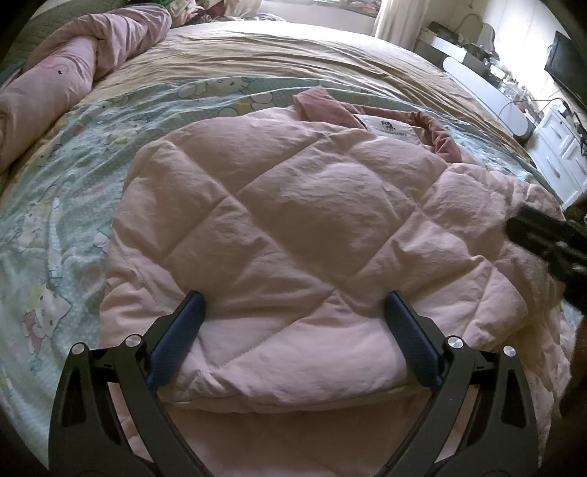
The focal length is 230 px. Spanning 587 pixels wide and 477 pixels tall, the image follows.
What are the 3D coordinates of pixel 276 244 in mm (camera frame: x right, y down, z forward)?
(-9, 5, 113)

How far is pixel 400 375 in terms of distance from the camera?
0.245 ft

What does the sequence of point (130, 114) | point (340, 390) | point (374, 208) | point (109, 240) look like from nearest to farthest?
1. point (340, 390)
2. point (374, 208)
3. point (109, 240)
4. point (130, 114)

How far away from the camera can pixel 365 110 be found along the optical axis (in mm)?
281

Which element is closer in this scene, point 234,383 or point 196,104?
point 234,383

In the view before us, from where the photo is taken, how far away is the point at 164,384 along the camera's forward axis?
6.1 cm

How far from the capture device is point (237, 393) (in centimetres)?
7.4

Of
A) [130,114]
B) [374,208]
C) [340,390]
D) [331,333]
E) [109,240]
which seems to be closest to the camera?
[340,390]

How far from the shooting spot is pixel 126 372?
4.8 cm

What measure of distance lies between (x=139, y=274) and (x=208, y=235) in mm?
47

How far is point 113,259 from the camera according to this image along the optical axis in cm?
10.4

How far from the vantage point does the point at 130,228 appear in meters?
0.112

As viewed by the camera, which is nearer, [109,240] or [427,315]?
[427,315]

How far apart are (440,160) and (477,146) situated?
36.9cm

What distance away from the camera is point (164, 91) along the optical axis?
303 mm

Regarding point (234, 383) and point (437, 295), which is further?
point (437, 295)

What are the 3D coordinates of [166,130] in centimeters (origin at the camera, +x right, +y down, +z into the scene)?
(-16.6, -13.7, 24.1)

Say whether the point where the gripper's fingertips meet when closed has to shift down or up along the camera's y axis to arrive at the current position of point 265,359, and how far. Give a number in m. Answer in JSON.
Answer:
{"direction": "down", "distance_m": 0.019}

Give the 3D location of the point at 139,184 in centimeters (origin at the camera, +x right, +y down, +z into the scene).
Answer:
(-10.6, -3.4, 12.7)

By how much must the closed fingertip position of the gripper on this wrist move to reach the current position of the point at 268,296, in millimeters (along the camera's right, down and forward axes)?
(-12, -5, -25)

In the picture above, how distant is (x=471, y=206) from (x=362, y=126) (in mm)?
142

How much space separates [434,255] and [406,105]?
0.372 m

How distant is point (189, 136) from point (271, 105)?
7.52 inches

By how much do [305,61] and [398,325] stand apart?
1.897ft

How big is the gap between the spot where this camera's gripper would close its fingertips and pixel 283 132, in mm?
102

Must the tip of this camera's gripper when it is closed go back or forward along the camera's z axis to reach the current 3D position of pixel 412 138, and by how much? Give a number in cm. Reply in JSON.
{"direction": "forward", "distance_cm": 12.6}

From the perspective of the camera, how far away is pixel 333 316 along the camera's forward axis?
10.4 cm
